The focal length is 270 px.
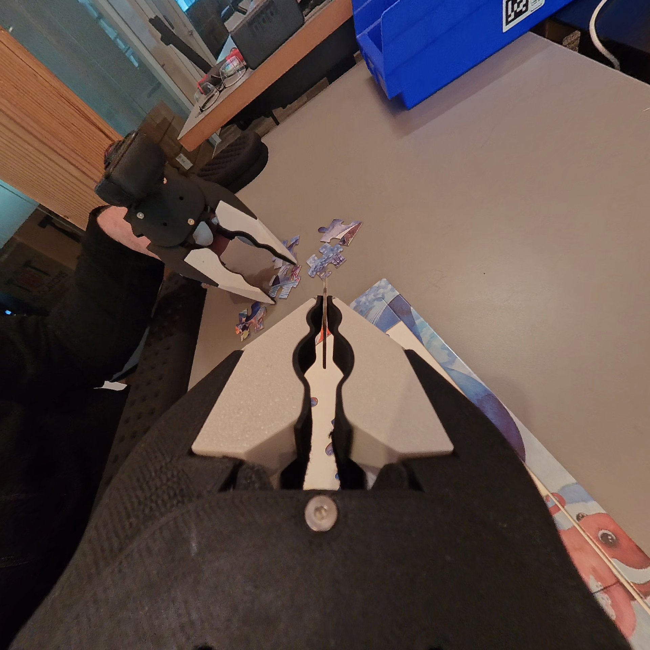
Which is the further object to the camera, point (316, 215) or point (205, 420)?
point (316, 215)

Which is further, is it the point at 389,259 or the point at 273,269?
the point at 273,269

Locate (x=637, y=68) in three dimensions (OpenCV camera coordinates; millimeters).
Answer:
(269, -221, 235)

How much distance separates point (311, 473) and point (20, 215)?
2.38 m

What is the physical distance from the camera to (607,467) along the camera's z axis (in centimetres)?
13.4

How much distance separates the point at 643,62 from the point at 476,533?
39.6 centimetres

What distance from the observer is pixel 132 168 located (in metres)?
0.18

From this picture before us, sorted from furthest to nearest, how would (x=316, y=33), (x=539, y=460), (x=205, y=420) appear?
1. (x=316, y=33)
2. (x=539, y=460)
3. (x=205, y=420)

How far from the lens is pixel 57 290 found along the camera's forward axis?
270.0 cm

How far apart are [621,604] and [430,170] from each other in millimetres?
334

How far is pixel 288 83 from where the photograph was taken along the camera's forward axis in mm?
571

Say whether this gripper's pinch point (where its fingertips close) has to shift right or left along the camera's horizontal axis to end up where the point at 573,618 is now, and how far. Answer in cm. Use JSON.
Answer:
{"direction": "right", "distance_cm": 3.6}

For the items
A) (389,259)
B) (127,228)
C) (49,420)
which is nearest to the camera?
(389,259)

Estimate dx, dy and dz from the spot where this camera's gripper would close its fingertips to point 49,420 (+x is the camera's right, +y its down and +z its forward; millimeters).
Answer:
(-327, 128, 171)

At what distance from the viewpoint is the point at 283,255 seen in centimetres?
31.3

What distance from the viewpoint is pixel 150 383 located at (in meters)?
0.34

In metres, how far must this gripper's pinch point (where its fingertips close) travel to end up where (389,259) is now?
0.14

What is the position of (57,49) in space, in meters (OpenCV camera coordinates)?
(-2.564, -2.642, 2.616)

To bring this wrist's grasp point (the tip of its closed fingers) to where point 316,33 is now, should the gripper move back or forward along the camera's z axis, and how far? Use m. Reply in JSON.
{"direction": "forward", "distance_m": 0.338}

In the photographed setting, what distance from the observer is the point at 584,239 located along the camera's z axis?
0.18 m

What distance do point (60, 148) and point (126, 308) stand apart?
41.7 cm

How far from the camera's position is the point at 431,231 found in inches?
9.99

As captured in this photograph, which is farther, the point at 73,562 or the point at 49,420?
the point at 49,420

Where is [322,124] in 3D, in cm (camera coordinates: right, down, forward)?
(-0.4, -35.3, 48.1)

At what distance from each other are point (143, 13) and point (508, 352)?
17.971 feet

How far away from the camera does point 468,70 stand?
0.34 m

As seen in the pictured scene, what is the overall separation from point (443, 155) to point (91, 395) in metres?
0.56
